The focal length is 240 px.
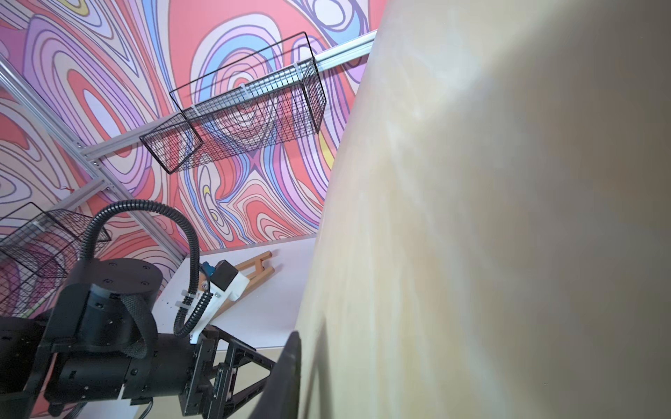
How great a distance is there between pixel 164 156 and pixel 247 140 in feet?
0.951

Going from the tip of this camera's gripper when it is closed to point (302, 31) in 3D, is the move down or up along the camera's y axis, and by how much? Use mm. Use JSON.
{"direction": "up", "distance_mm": 408}

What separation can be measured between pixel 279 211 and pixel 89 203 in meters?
0.594

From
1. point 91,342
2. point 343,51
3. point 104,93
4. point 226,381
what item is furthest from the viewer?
point 104,93

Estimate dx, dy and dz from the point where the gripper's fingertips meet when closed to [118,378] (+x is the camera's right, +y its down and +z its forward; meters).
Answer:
(-0.201, 0.104, 0.134)

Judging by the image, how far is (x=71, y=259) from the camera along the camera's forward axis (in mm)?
682

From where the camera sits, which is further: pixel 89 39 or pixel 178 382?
pixel 89 39

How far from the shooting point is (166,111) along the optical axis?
25.39 inches

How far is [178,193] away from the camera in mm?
815

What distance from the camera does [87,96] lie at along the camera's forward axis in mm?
641

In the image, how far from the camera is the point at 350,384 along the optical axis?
6.7 centimetres

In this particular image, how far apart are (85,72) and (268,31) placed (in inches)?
19.75

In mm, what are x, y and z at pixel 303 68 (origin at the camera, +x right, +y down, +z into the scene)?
(-43, -279, 497)

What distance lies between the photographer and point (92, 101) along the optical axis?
649mm

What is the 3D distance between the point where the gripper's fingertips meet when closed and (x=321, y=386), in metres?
0.030

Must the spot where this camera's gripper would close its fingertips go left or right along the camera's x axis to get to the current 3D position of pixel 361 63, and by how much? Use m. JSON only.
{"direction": "right", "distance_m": 0.081}

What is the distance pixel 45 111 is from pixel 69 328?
0.787 m

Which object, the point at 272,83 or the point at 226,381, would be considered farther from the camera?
the point at 272,83

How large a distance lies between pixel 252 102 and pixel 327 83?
20.0 centimetres

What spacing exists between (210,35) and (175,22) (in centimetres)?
7.6

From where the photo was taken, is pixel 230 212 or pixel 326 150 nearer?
pixel 326 150

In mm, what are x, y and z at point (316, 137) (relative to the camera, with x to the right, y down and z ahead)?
(-21, -184, 641)

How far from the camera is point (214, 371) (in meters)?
0.262

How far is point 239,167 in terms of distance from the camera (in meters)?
0.727

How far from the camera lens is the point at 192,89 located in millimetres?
604

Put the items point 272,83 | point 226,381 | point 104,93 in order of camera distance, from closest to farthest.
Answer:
point 226,381 < point 272,83 < point 104,93

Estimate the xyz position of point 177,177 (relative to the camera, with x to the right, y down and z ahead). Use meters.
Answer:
(-0.485, -0.098, 0.778)
